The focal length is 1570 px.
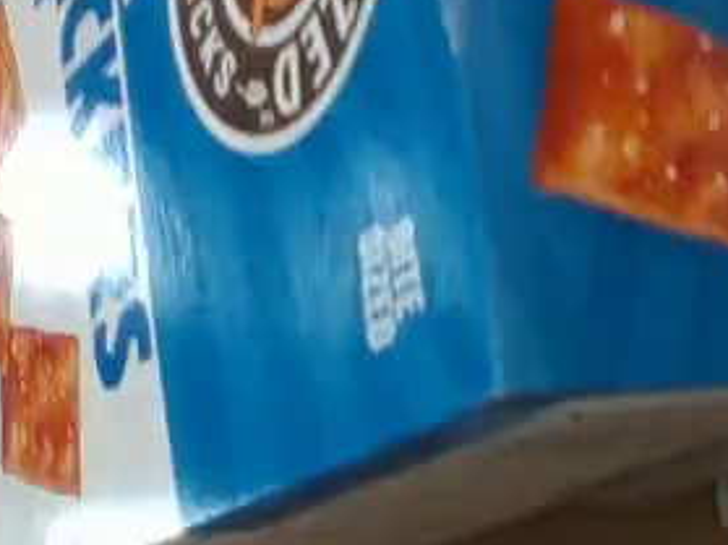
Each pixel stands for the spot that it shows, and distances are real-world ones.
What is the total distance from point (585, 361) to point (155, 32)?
0.099 metres

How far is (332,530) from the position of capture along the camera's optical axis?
24.1 centimetres

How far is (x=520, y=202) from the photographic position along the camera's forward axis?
0.524 feet

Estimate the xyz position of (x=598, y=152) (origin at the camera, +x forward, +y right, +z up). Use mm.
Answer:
(163, 24, 12)

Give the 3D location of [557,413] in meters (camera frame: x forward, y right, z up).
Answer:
(0.166, 0.021, -0.015)

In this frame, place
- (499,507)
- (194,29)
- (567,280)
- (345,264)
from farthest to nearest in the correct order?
(499,507) → (194,29) → (345,264) → (567,280)

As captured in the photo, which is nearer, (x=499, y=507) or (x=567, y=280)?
(x=567, y=280)

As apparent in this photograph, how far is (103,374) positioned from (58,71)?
52 millimetres

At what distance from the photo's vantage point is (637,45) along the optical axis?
169 millimetres

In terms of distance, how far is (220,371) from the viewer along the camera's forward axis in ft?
0.678

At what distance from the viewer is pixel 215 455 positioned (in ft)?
0.681

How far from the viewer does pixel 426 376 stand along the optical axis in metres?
0.164

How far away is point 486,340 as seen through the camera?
15.6cm

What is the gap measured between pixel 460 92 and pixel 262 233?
0.143 feet

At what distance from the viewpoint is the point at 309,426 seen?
186mm

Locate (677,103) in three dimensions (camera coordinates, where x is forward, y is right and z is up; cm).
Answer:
(16.8, 3.3, 1.8)

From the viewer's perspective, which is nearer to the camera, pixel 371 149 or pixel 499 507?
pixel 371 149

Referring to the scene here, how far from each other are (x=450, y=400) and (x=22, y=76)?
0.458ft

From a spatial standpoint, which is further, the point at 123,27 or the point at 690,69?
the point at 123,27

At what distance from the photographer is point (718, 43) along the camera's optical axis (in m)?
0.174

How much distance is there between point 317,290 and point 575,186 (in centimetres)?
3.8

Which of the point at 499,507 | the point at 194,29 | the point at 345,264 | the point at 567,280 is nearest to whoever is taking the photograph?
the point at 567,280

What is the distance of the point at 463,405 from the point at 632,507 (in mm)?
283
